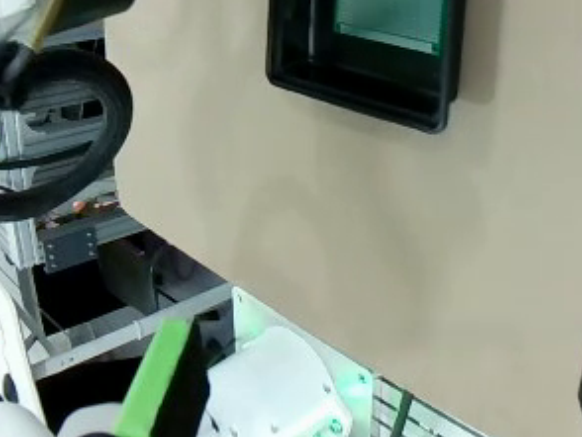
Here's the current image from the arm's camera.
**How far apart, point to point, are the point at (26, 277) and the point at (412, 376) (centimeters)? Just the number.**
235.4

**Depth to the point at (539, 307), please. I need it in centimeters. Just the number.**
37.4

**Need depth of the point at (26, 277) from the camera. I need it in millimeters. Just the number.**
2559

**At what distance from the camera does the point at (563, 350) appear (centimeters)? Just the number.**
37.0

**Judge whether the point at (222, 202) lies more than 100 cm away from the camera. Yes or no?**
No

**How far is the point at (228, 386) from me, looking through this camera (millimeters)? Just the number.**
736

